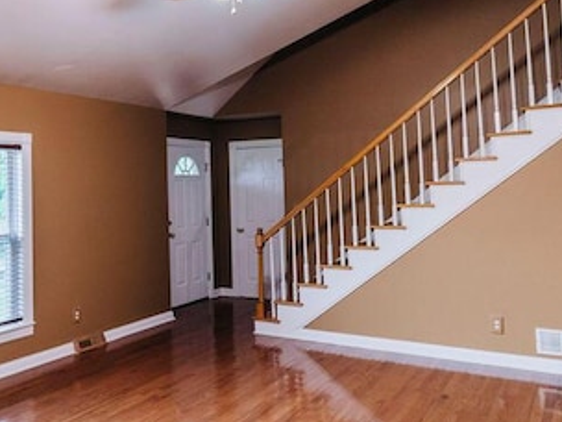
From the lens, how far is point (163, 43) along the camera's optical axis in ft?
16.2

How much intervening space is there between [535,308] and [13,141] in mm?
4352

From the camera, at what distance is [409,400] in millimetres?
4330

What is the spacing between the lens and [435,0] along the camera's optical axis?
6.26m

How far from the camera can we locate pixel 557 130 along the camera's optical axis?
4.85 meters

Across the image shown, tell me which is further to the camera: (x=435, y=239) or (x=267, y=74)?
(x=267, y=74)

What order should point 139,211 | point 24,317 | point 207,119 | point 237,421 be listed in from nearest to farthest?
point 237,421 < point 24,317 < point 139,211 < point 207,119

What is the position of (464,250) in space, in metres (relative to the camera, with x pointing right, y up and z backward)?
(1.46, -0.30, -5.21)

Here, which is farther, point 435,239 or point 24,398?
point 435,239

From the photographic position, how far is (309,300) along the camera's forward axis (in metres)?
5.81

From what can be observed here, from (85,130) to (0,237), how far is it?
1.35 m

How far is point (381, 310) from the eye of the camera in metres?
5.54

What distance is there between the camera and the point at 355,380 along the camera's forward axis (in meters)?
4.75

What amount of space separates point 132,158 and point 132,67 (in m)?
1.23

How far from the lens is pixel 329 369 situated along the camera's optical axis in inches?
198

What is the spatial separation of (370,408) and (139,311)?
2914 mm

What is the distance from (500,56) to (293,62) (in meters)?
2.12

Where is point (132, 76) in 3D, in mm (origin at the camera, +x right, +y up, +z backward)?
(-1398, 1257, -5379)

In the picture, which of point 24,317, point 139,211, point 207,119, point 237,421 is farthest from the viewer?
point 207,119

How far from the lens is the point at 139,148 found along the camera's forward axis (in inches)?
246

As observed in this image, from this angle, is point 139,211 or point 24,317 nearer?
point 24,317

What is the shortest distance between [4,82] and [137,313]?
2793 millimetres

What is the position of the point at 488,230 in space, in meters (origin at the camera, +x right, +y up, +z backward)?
(1.62, -0.13, -5.13)
